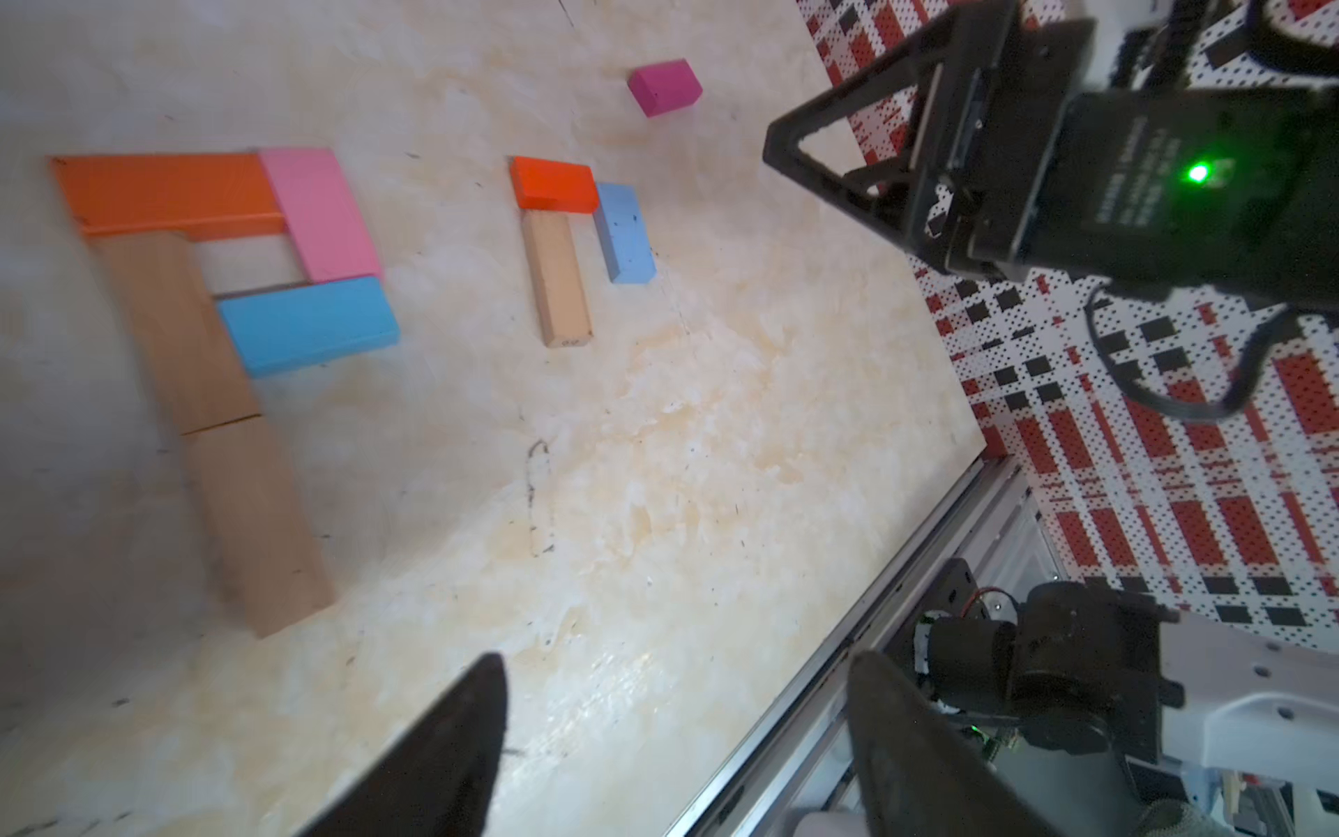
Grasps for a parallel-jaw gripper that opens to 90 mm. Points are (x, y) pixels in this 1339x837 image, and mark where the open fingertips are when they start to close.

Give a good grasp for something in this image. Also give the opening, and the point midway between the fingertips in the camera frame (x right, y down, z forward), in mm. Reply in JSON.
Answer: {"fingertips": [[647, 62], [682, 123]], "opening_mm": 51, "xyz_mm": [-9, -241, 378]}

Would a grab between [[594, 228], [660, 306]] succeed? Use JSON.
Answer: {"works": false, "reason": "finger_hits_object"}

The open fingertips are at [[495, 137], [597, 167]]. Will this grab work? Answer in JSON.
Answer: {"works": false, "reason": "misses"}

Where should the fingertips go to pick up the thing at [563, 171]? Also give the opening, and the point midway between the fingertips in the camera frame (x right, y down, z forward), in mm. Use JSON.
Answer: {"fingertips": [[525, 282], [653, 283]], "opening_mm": 90, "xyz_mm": [-51, -78, 298]}

